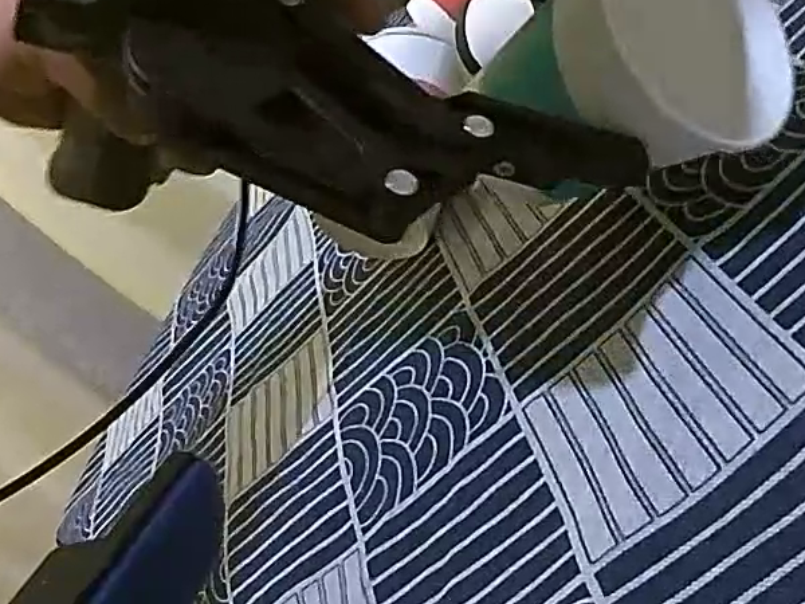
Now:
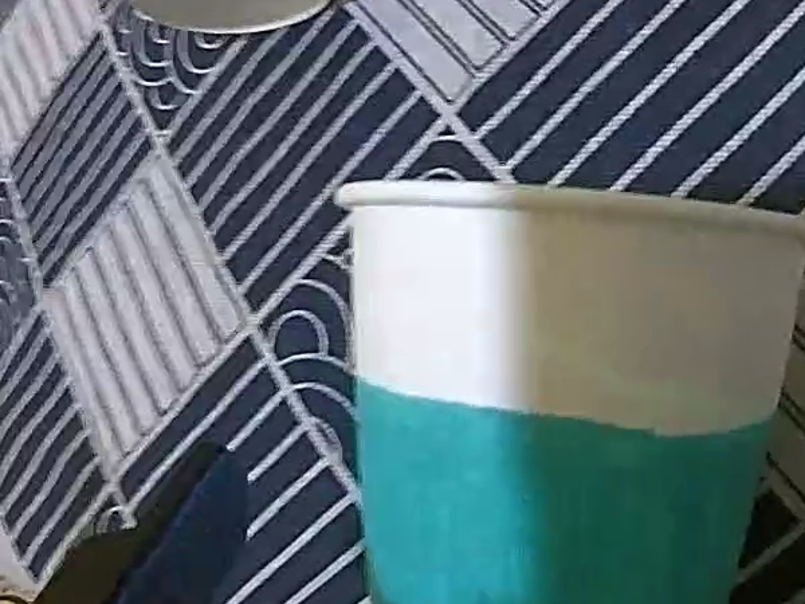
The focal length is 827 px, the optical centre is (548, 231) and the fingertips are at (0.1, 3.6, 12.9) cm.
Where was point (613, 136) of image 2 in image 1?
[531, 303]
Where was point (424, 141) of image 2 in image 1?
[451, 312]
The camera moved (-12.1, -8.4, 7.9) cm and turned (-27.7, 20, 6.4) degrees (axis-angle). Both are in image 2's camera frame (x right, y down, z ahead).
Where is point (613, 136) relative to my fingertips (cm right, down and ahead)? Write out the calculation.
In image 1: (531, 303)
Lens distortion: small
With the camera's turn undone = (531, 303) rotated by (27.7, -20, -6.4) degrees = (192, -109)
Disparity in x = 192 - 613 = -421 px
Pixels from centre = 192 - 548 = -356 px
Depth = (focal length * move right - pixels from centre * move ahead) / disparity = (827 * (-12.1) - (-356) * 7.9) / (-421) = (-10006.7 - (-2812.4)) / (-421) = -7194.3 / (-421) = 17.1 cm
Right of the camera = (x - centre x) * depth / focal length = (613 - 548) * 17.1 / 827 = 1.3 cm
Down from the camera = (y - centre y) * depth / focal length = (136 - 231) * 17.1 / 827 = -2.0 cm
Offset = (right, down, depth) - fingertips = (1.3, -2.0, 17.1) - (0.1, 3.6, 12.9) = (1.2, -5.6, 4.2) cm
Between the fingers? no
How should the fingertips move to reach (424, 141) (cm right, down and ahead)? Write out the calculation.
In image 1: (451, 312)
Lens distortion: small
With the camera's turn undone = (451, 312) rotated by (27.7, -20, -6.4) degrees = (93, -92)
Disparity in x = 93 - 424 = -331 px
Pixels from centre = 93 - 548 = -455 px
Depth = (focal length * move right - pixels from centre * move ahead) / disparity = (827 * (-12.1) - (-455) * 7.9) / (-331) = (-10006.7 - (-3594.5)) / (-331) = -6412.2 / (-331) = 19.4 cm
Right of the camera = (x - centre x) * depth / focal length = (424 - 548) * 19.4 / 827 = -2.9 cm
Down from the camera = (y - centre y) * depth / focal length = (141 - 231) * 19.4 / 827 = -2.1 cm
Offset = (right, down, depth) - fingertips = (-2.9, -2.1, 19.4) - (0.1, 3.6, 12.9) = (-3.0, -5.7, 6.5) cm
Between the fingers? no
